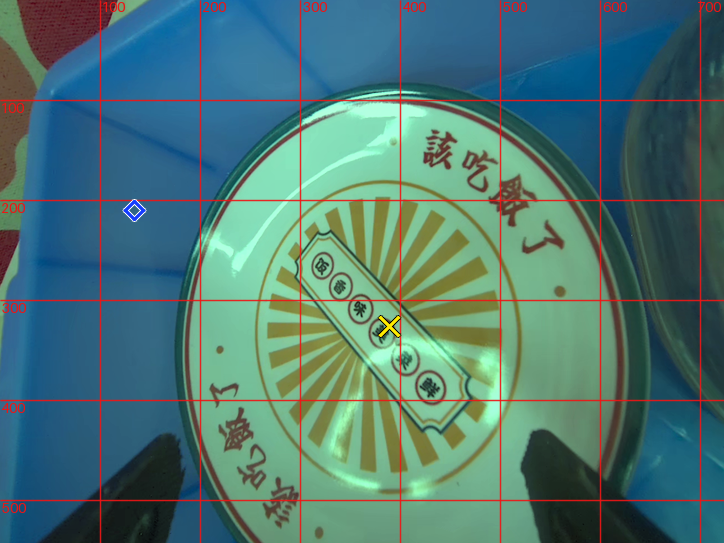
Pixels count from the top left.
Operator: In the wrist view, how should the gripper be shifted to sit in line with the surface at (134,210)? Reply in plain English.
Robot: Shift it 9.8 cm left and 2.1 cm up.
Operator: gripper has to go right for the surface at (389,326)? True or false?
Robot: true
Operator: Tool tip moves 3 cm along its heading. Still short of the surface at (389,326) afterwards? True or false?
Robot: true
